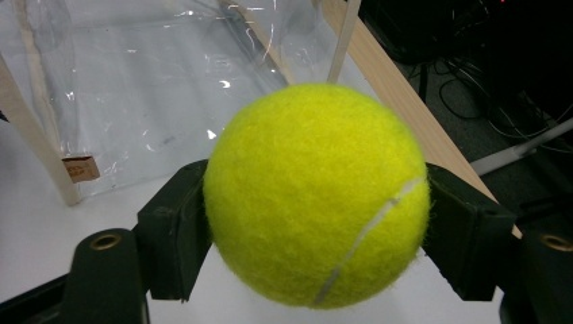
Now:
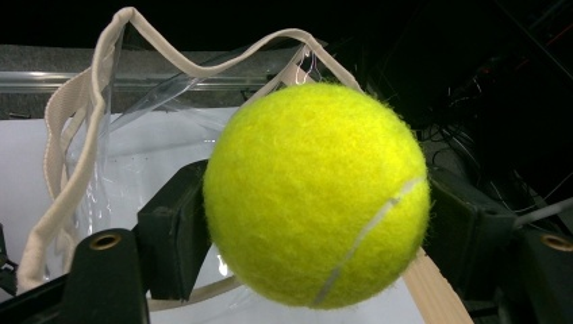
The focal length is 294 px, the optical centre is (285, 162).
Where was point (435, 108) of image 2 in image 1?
[439, 38]
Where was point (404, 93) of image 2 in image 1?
[405, 24]
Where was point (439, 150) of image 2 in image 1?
[446, 82]
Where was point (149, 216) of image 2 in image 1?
on the gripper
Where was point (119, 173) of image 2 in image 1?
[94, 40]
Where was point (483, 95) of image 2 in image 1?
[490, 18]
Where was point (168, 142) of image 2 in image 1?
[144, 13]
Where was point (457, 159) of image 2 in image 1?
[465, 91]
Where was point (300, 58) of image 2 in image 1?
out of view
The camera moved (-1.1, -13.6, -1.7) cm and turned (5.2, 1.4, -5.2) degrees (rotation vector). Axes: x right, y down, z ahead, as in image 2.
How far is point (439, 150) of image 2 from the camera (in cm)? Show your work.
In image 1: (446, 82)
Lens distortion: small
With the camera's turn undone = (446, 82) rotated by (-5.2, -1.4, 5.2) degrees = (439, 125)
Shift in y = 125 − 150 = -25 px
Pixels from centre = 125 − 162 = -37 px
Depth = (focal length × move down − pixels from centre × move ahead) ÷ shift = (294 × (-13.6) − (-37) × (-1.7)) ÷ (-25) = (-3998.4 − 62.9) ÷ (-25) = -4061.3 ÷ (-25) = 162.5 cm
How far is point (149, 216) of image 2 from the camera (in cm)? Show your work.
In image 1: it moves with the camera, so can't triangulate
Depth ≈ 6.7 cm
